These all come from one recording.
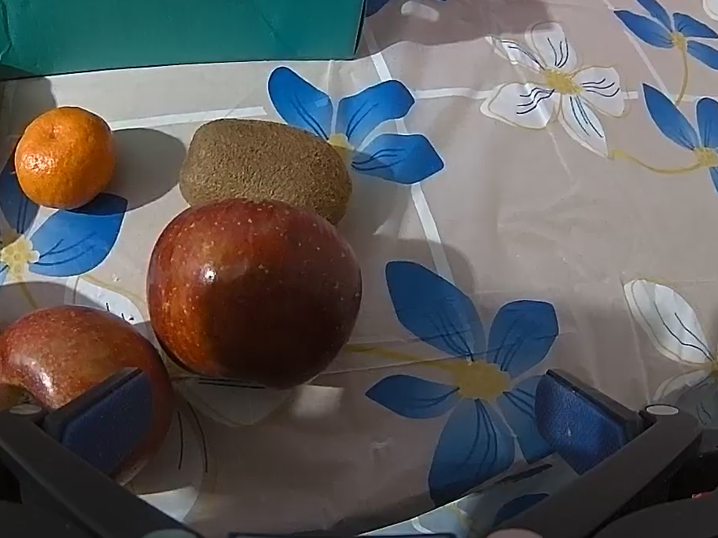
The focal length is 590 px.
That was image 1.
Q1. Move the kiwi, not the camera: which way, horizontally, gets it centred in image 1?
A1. right

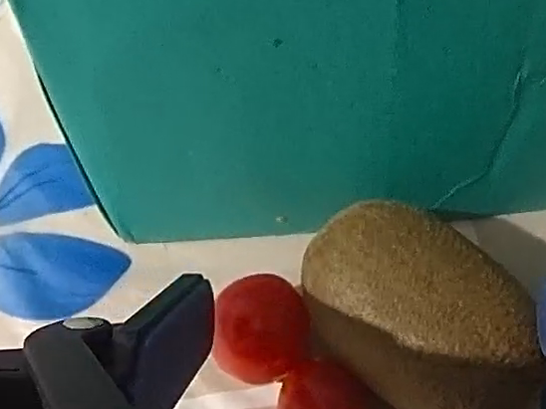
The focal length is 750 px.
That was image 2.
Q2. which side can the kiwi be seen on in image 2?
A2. right

